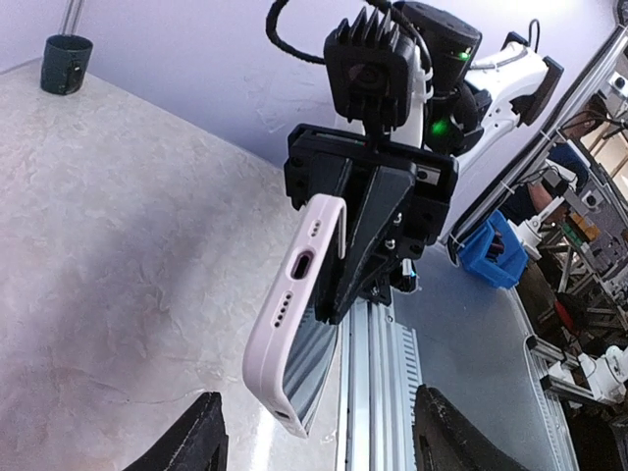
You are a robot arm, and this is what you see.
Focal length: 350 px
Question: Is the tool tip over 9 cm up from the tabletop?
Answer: yes

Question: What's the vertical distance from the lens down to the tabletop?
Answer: The camera is at 29.2 cm.

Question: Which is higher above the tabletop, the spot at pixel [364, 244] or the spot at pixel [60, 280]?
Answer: It's the spot at pixel [364, 244].

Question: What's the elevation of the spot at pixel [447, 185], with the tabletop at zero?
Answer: It's 24.9 cm up.

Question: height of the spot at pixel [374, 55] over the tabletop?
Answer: It's 28.7 cm up.

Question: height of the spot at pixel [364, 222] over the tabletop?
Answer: It's 22.3 cm up.

